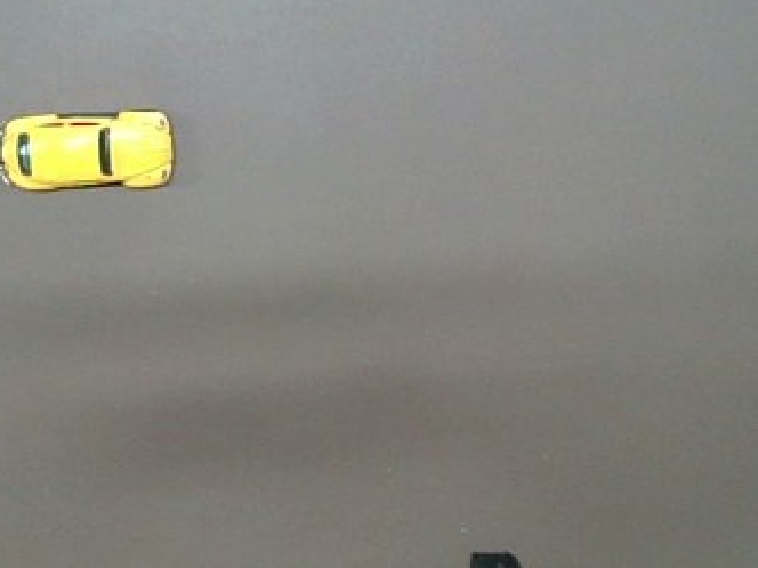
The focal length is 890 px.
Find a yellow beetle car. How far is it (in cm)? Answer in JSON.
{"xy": [44, 151], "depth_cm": 53.7}
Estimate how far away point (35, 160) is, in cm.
53.9
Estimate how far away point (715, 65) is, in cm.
56.4
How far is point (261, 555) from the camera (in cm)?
62.2
